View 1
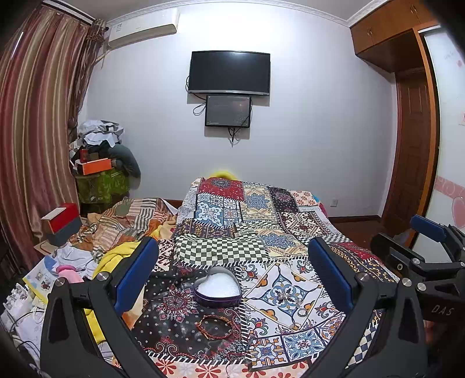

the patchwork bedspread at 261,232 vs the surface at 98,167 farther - The surface at 98,167
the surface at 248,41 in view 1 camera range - 130 centimetres
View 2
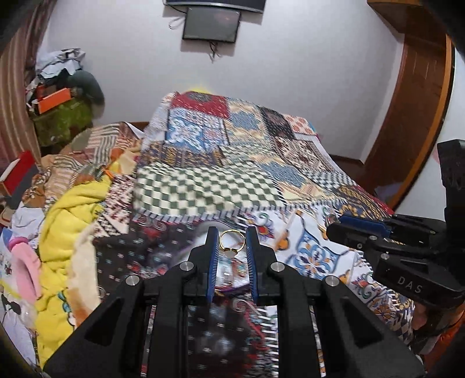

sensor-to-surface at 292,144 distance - 69 centimetres
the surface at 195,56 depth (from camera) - 108 centimetres
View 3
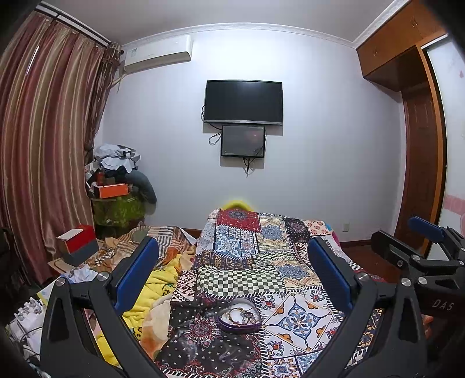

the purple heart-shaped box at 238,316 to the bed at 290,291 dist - 17 centimetres
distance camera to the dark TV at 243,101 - 152 centimetres
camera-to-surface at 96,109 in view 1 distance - 146 centimetres
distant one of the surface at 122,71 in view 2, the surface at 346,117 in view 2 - The surface at 346,117 in view 2
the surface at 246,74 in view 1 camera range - 136 centimetres
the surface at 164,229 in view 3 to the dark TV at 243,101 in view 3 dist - 128 centimetres
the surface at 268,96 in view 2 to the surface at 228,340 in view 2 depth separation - 124 centimetres
